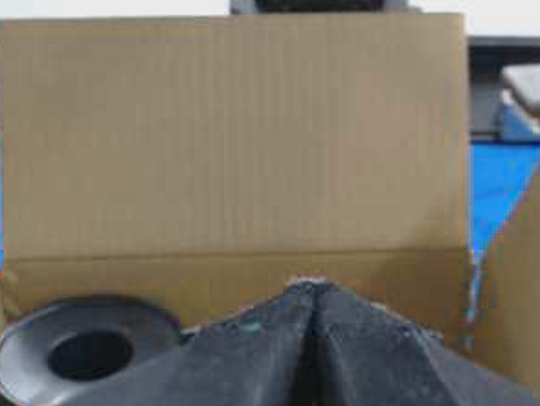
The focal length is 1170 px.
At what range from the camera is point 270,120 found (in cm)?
50.0

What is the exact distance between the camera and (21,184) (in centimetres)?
50.5

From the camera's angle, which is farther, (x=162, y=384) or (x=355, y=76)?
(x=355, y=76)

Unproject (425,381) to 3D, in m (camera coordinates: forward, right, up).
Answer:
(0.104, 0.014, -0.016)

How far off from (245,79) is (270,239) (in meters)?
0.070

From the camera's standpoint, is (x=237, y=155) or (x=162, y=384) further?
(x=237, y=155)

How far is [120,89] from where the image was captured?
1.636 feet

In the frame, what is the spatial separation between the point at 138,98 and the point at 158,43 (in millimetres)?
25

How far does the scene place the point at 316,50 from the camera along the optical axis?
0.495 meters

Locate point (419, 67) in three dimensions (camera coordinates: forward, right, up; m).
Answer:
(0.496, 0.063, 0.057)

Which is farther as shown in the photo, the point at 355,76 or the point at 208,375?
the point at 355,76

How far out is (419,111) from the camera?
49.9 cm

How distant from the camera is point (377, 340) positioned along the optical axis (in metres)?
0.122

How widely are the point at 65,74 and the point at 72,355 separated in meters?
0.118

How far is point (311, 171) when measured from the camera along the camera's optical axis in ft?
1.654

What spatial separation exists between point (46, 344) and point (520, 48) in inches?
20.16

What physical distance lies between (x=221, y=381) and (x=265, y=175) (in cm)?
40.2

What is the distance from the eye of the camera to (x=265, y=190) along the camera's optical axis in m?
0.506

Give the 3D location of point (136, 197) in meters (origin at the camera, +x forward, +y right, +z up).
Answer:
(0.506, -0.057, 0.002)

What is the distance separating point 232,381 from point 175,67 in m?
0.402

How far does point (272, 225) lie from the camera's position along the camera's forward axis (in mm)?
508
